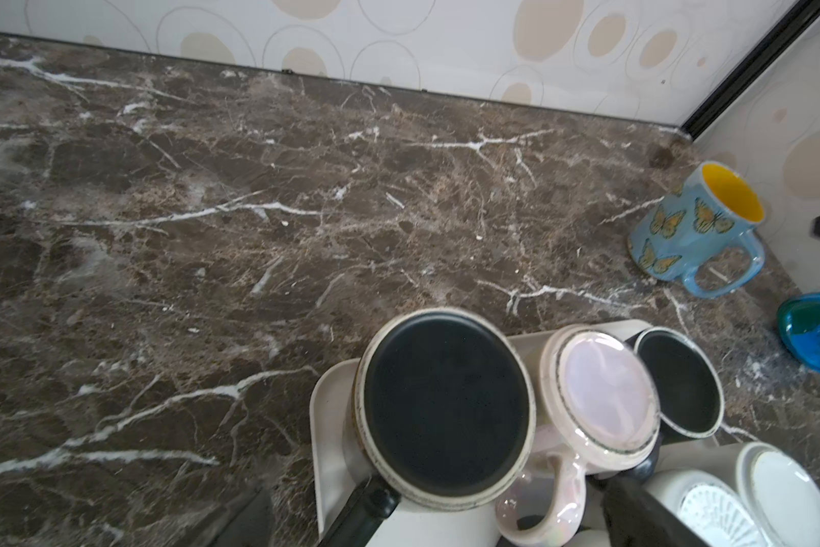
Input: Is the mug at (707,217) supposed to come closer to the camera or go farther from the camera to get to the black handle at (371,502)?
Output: closer
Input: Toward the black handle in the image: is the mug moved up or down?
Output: down
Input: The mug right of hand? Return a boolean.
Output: true
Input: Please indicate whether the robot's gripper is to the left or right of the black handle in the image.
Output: right
